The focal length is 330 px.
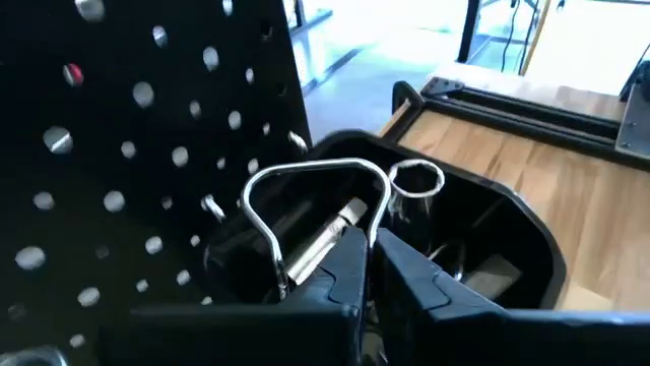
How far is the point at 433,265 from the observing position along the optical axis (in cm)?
7.6

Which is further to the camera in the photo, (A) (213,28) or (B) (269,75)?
(B) (269,75)

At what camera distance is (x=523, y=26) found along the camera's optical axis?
2383 mm

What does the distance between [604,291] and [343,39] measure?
2.75 meters

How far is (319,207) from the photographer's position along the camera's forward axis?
0.16m

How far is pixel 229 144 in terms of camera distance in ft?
0.43

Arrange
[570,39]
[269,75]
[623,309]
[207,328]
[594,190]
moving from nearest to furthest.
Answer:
[207,328]
[269,75]
[623,309]
[594,190]
[570,39]

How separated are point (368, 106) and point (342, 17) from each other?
1452 millimetres

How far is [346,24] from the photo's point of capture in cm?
293.0

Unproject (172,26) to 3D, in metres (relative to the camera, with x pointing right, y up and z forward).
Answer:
(-0.050, 0.052, 0.105)

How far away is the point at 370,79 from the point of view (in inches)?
89.98

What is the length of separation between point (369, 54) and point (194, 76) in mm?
2657

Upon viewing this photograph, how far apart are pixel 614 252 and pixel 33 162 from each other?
0.51 m

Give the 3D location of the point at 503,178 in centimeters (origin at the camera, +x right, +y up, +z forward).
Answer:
(25.1, 1.1, 46.8)

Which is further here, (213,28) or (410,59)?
(410,59)

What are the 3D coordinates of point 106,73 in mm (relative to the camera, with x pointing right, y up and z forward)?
(-66, 33, 96)

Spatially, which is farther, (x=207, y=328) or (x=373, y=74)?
(x=373, y=74)

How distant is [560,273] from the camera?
0.392ft

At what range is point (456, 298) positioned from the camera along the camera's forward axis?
0.06 metres

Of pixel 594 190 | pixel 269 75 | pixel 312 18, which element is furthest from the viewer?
pixel 312 18

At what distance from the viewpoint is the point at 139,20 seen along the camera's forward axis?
99mm

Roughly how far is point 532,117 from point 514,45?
2.12 m
